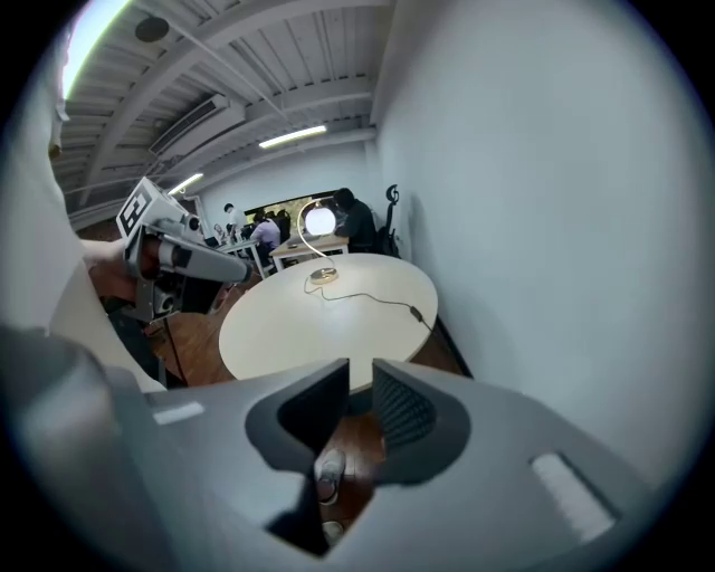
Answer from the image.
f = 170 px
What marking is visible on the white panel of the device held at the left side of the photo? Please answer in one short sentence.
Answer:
The panel bears a black and white square marker pattern.
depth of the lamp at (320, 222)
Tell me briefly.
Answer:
The lamp at (320, 222) is at a depth of 2.3 feet.
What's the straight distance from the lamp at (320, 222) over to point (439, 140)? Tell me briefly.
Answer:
From the lamp at (320, 222) to point (439, 140) it is 3.2 feet.
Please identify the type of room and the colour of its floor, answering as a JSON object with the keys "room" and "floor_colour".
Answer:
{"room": "office", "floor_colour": "brown"}
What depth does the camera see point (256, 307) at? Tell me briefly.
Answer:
From the viewpoint of this photo, point (256, 307) is 2.3 feet away.
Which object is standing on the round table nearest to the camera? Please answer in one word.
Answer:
Lamp
